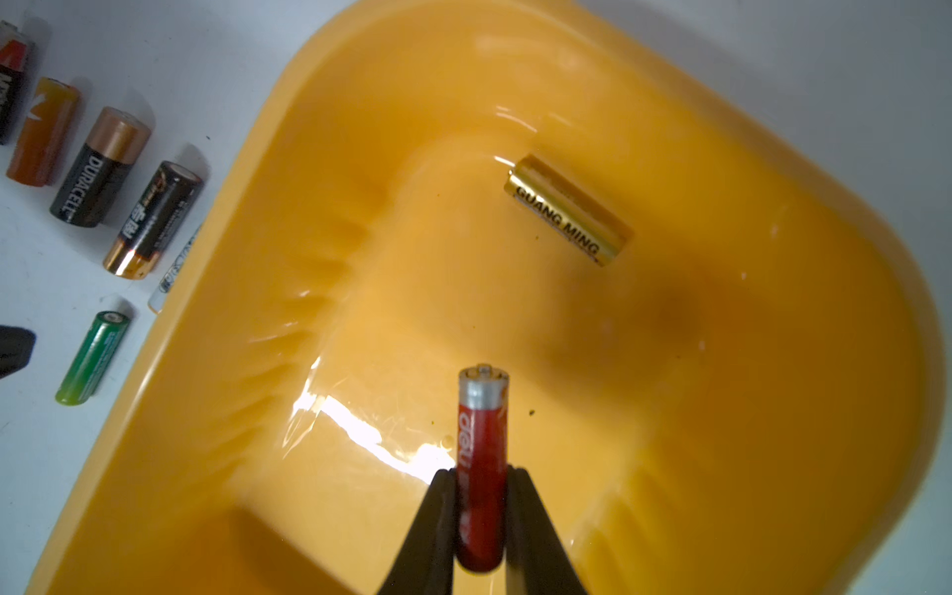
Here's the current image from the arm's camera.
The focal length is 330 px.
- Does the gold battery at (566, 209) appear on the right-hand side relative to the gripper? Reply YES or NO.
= YES
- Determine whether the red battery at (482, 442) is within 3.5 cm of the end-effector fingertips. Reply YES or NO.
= YES
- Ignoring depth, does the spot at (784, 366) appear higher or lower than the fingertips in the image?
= higher
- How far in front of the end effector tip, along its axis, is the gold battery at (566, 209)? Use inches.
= 2.3
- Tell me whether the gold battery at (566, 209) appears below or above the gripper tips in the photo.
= above
